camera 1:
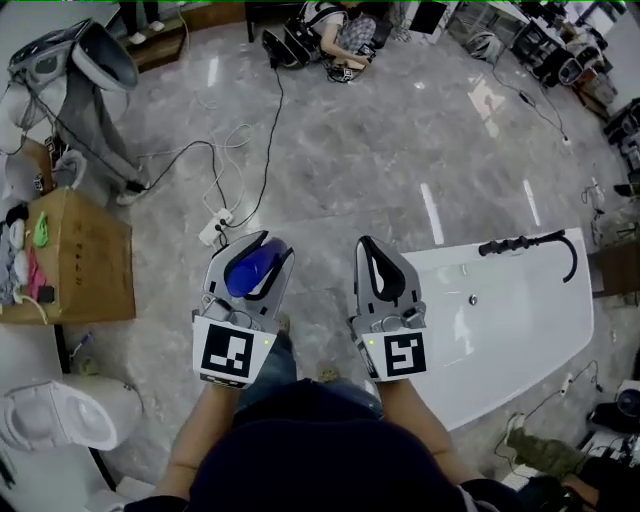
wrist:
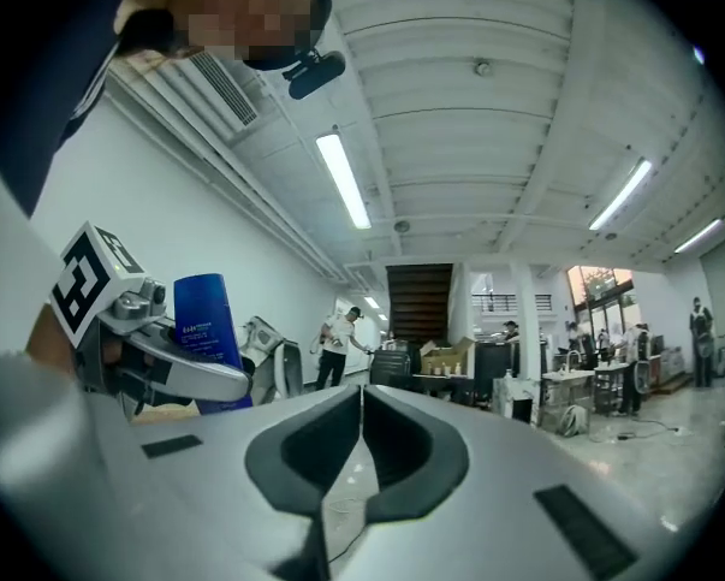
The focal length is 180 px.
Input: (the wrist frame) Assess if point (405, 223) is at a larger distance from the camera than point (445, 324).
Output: no
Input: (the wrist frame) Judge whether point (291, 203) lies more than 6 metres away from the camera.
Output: no
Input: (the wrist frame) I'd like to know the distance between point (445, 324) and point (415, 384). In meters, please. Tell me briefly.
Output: Around 2.39 metres, point to point.
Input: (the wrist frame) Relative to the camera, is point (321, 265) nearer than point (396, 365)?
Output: no
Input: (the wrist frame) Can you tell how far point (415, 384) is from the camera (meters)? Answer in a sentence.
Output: Its depth is about 2.08 metres.
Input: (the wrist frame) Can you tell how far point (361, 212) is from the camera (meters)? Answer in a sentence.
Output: Point (361, 212) sits about 1.91 metres away.
